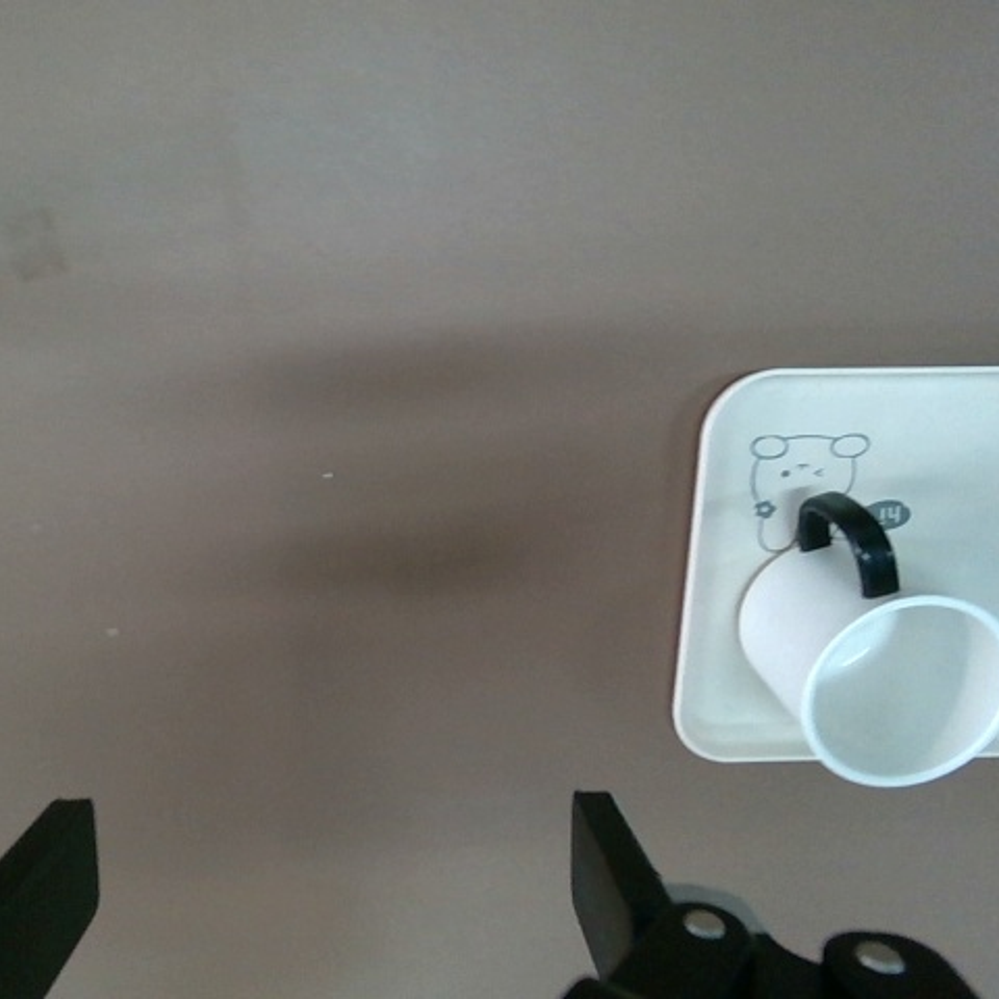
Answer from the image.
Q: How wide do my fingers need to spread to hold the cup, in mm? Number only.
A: 79
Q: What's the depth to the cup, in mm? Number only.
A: 431
